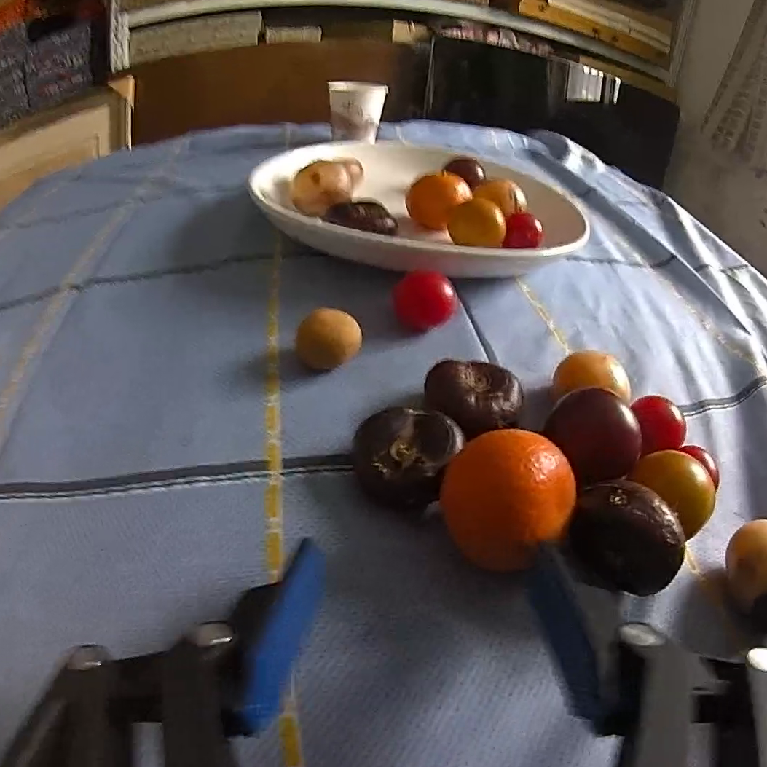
After exchanging the positions of the red tomato at (424,294) and the orange at (509,488), would the camera see the orange at (509,488) as the nearer of the two?
a. no
b. yes
a

When the orange at (509,488) is dragged toward the photo's centre, which side of it leads, left or right?
a. left
b. right
a

A scanner reads this picture one horizontal line at a time, beginning with the top line. Which of the paper cup or the orange at (509,488) does it reach first?
a. the orange
b. the paper cup
b

To move the orange at (509,488) toward the middle of the image, do I slide it right or left?
a. left
b. right
a

If the two objects were slid sideways until they lined up along the camera's line of sight, which would block the other from view, the paper cup or the red tomato at (424,294)?
a. the paper cup
b. the red tomato
b

